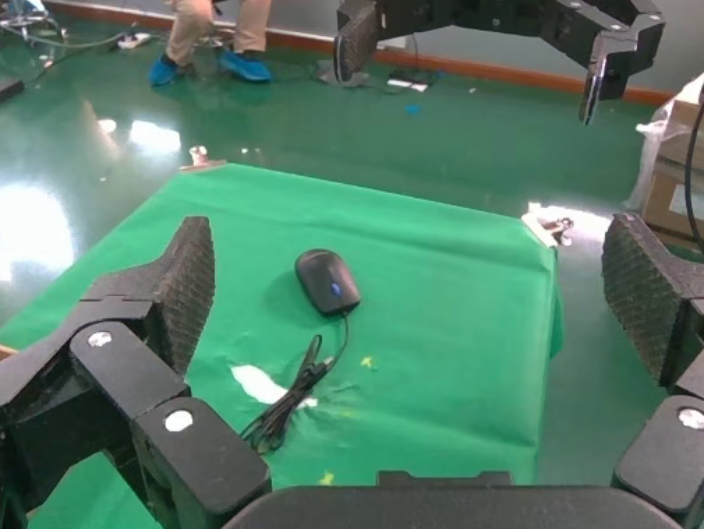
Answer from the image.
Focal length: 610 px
How far is the mouse at (324, 271) from me, looking through this camera, in inches?
Around 29.2 inches.
How wide must the gripper open to fit around the mouse at (324, 271), in inches?
About 2.2 inches across.
